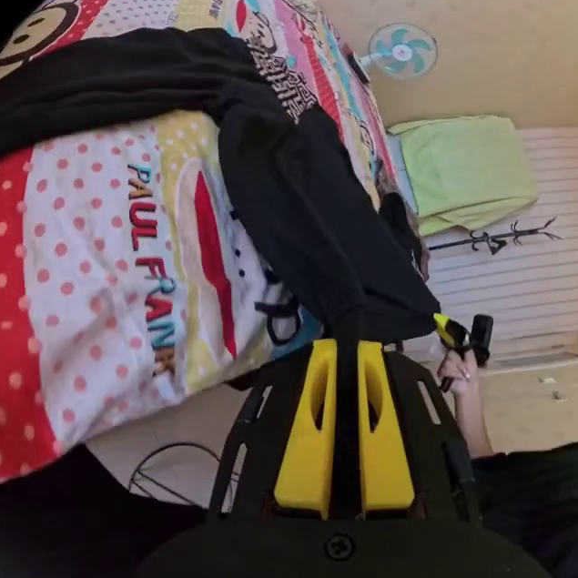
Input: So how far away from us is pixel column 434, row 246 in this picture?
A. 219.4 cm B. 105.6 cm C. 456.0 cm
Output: A
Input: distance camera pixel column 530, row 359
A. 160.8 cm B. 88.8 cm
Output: A
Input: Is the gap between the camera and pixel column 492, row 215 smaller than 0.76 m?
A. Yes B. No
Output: B
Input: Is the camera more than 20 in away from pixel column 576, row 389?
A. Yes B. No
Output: A
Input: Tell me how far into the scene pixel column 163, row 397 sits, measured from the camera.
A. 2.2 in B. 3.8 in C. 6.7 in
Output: C
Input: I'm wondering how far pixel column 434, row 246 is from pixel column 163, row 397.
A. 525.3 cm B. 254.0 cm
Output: B
